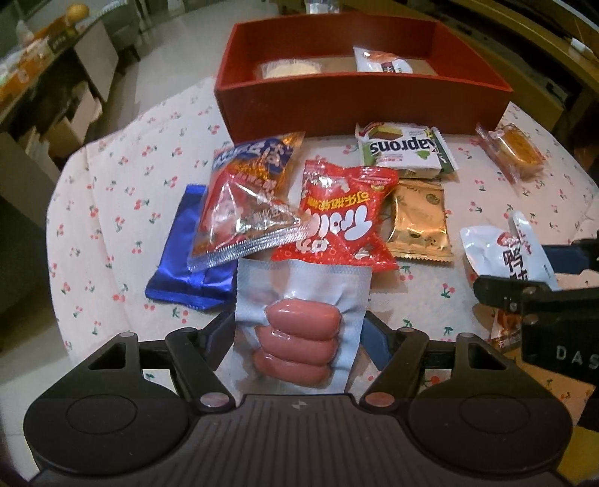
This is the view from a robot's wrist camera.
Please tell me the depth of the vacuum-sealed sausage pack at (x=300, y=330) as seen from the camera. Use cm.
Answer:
The vacuum-sealed sausage pack at (x=300, y=330) sits 12.9 cm from the camera.
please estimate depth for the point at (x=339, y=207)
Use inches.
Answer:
The camera sees the point at (x=339, y=207) at a depth of 7.5 in.
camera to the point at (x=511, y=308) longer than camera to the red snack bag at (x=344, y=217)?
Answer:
no
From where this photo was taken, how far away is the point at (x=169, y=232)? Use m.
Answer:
The point at (x=169, y=232) appears at a camera distance of 0.196 m.
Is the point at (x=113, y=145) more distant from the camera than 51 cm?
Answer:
no
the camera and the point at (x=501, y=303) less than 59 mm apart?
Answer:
no
